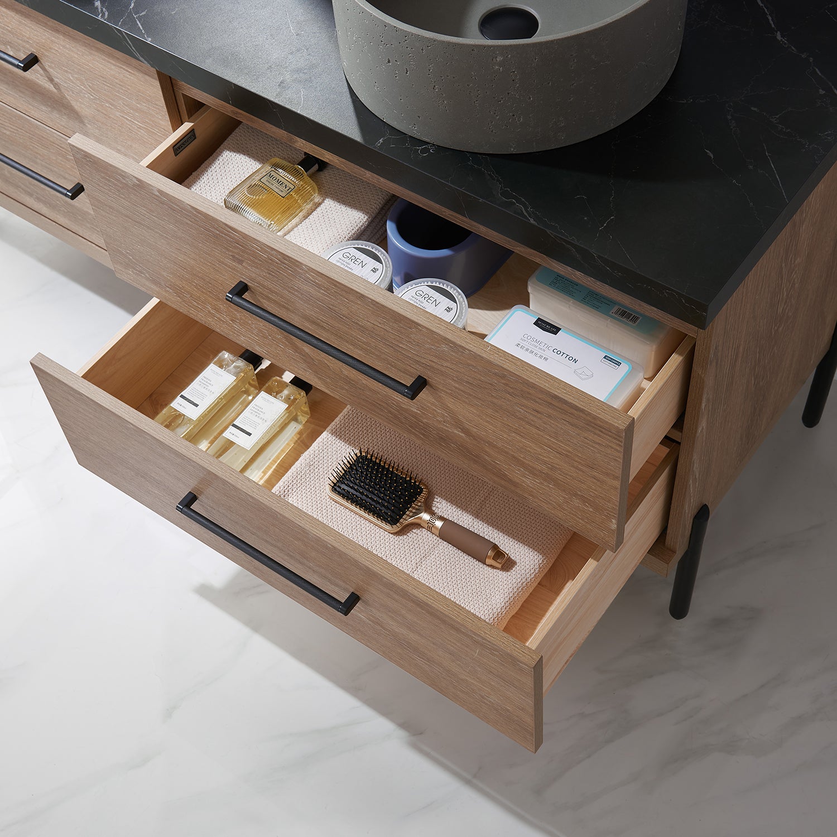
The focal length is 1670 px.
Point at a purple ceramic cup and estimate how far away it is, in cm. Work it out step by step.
Pixel: (438, 249)
Edge pixels: (386, 231), (498, 269)
Apparent span = sqrt((498 - 386)^2 + (269 - 231)^2) = 118 px
Real span: about 13.5 cm
Depth = focal length * real span / apparent span = 1670 * 13.5 / 118 = 191.1 cm
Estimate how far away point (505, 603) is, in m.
1.90
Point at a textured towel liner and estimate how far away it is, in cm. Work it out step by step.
Pixel: (450, 502)
Edge pixels: (306, 452), (540, 577)
Apparent span = sqrt((540 - 306)^2 + (577 - 452)^2) = 265 px
Real span: about 31.2 cm
Depth = focal length * real span / apparent span = 1670 * 31.2 / 265 = 196.6 cm
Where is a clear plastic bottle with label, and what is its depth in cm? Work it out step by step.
Pixel: (212, 394)
Edge pixels: (169, 429), (259, 356)
Apparent span = sqrt((259 - 169)^2 + (429 - 356)^2) = 116 px
Real span: about 14.2 cm
Depth = focal length * real span / apparent span = 1670 * 14.2 / 116 = 204.4 cm
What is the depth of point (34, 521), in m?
2.42
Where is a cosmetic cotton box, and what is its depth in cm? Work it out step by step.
Pixel: (569, 356)
Edge pixels: (500, 322), (638, 391)
Apparent span = sqrt((638 - 500)^2 + (391 - 322)^2) = 154 px
Real span: about 16.1 cm
Depth = focal length * real span / apparent span = 1670 * 16.1 / 154 = 174.6 cm
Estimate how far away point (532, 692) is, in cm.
172.7
